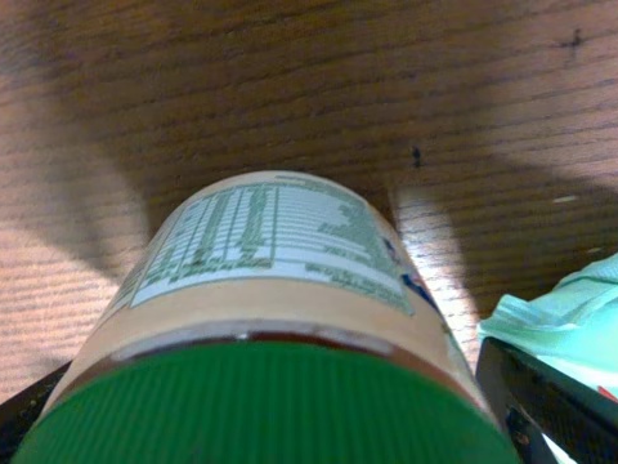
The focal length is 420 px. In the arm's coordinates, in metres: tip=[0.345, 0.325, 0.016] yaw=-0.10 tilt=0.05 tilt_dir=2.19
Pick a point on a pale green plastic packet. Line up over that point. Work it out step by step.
Pale green plastic packet: pixel (609, 328)
Going straight down, the gripper lands at: (283, 319)
Error right in the picture ~ 0.072 m
Error up in the picture ~ 0.015 m, ignoring height (the point only appears below the landing spot because of the viewpoint)
Picture right, in the arm's axes = (cos(yaw), sin(yaw)) = (cos(-0.10), sin(-0.10)) = (0.995, -0.100)
Picture up, in the arm's axes = (-sin(yaw), cos(yaw)) = (0.100, 0.995)
Move = error right * picture right + error up * picture up = 0.072 * (0.995, -0.100) + 0.015 * (0.100, 0.995) = (0.073, 0.008) m
Goal = tip + move = (0.345, 0.325) + (0.073, 0.008) = (0.418, 0.333) m
Length of the move = sqrt(0.073**2 + 0.008**2) = 0.073 m
Lined up before the move (within 0.02 m)? 0.073 >= 0.02, so no
